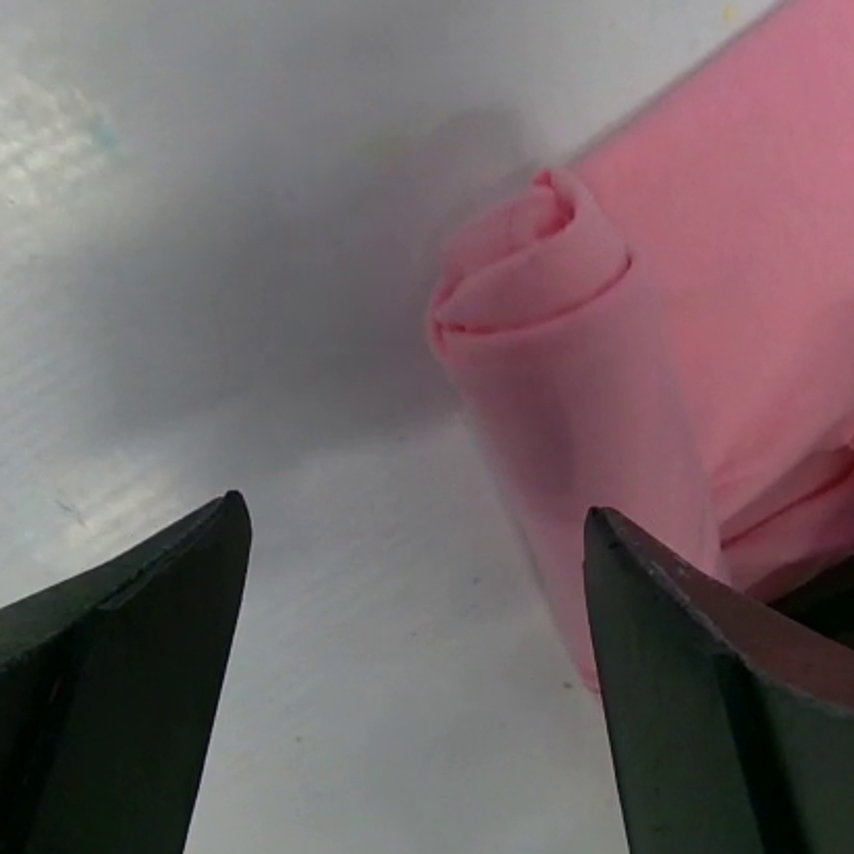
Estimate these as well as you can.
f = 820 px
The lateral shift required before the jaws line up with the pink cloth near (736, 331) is eighty-three millimetres to the right.
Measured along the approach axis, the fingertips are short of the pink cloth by seventy-eight millimetres.
